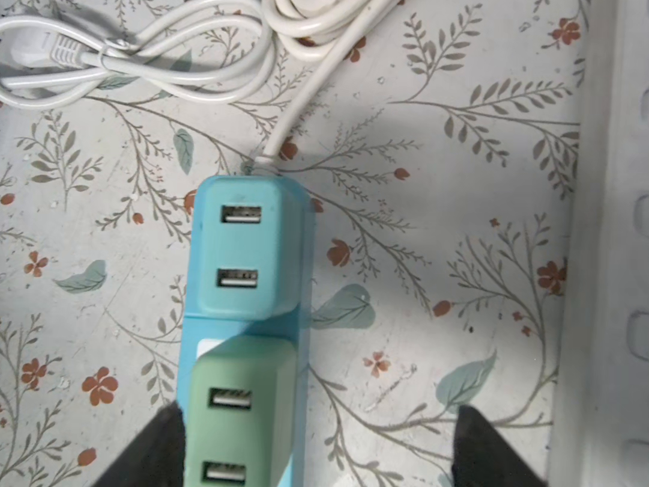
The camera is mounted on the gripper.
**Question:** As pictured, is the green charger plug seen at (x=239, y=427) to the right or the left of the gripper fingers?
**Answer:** left

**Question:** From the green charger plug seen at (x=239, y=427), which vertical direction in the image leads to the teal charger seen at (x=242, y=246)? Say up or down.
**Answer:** up

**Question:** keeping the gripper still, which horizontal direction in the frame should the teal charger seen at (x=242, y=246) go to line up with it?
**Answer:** right

